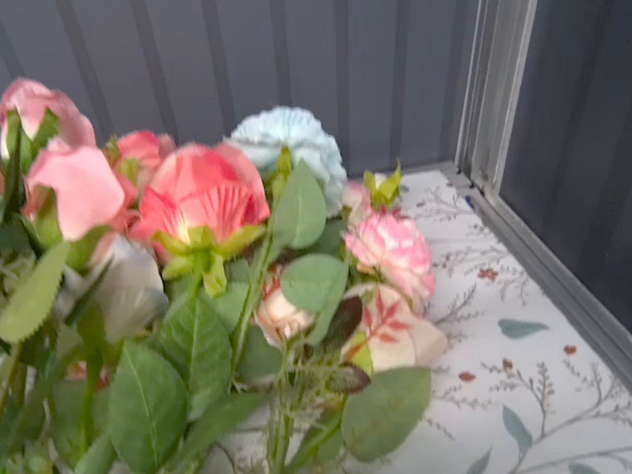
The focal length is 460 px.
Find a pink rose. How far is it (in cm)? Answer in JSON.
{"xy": [387, 245], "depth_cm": 26.5}
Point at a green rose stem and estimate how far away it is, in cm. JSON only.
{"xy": [7, 369], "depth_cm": 20.2}
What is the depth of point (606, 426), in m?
0.250
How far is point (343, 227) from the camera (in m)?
0.275
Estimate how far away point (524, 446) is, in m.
0.245
